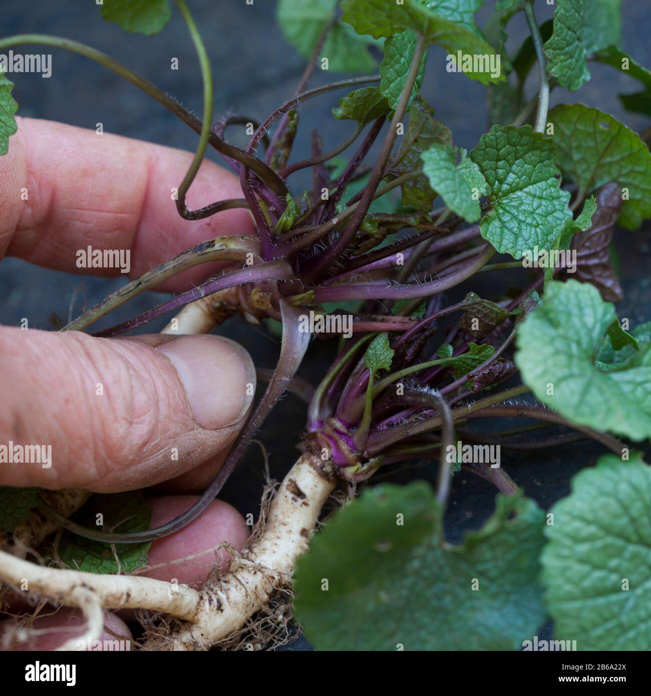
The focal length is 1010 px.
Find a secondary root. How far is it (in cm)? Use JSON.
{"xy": [256, 564], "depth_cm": 14.8}
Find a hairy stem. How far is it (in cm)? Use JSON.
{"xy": [376, 174], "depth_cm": 13.0}
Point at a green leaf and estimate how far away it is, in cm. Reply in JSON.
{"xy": [420, 576], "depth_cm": 11.7}
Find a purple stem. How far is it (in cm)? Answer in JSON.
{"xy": [203, 291], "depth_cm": 13.7}
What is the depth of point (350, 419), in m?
0.15
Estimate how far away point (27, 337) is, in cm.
12.2
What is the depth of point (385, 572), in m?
0.12
